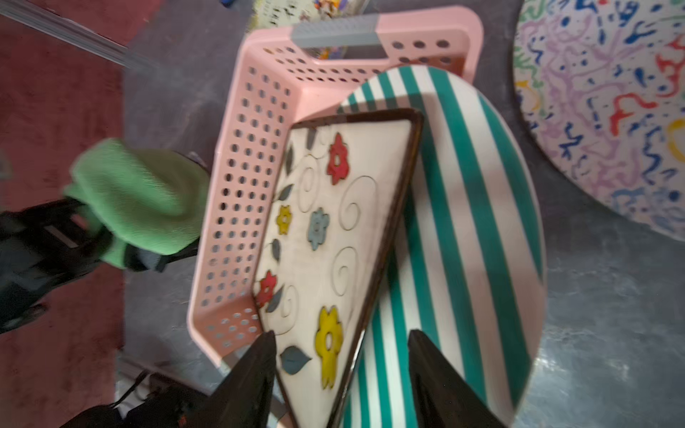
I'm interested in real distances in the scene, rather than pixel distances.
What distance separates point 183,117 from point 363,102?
0.407m

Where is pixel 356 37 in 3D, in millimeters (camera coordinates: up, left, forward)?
(112, -13, 169)

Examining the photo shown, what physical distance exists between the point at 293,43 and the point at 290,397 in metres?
0.226

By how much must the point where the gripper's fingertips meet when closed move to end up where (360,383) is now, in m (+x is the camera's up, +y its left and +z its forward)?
(-0.049, -0.008, 0.053)

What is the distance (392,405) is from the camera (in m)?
0.128

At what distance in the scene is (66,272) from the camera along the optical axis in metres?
0.229

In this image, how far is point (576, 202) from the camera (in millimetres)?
161

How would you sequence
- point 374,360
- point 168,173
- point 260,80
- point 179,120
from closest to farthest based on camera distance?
1. point 374,360
2. point 260,80
3. point 168,173
4. point 179,120

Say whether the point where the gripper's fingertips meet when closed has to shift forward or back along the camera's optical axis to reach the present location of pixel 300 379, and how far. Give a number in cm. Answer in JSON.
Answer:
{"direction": "back", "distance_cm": 2.1}

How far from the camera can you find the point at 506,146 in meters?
0.097

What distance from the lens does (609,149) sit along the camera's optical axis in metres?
0.144

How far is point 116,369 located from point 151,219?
587 millimetres

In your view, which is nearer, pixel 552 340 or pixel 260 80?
pixel 552 340

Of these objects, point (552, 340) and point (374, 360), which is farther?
point (552, 340)

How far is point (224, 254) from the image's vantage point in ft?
0.907

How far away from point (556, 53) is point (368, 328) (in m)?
0.202

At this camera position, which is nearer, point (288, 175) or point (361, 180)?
point (361, 180)

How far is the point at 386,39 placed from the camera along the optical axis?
0.522 feet

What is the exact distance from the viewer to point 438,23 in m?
0.135

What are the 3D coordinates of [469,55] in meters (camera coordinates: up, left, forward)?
(0.076, -0.070, 0.127)

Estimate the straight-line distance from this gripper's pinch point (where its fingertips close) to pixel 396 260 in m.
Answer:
0.059

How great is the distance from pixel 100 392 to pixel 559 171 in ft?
2.983

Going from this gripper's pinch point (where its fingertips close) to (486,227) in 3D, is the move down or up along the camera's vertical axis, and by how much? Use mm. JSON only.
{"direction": "up", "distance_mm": 44}

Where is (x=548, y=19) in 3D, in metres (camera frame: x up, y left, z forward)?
(0.118, -0.140, 0.159)

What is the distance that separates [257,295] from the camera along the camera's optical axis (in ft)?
0.979

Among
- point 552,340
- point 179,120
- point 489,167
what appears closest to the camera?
point 489,167

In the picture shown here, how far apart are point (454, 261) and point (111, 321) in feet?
2.656
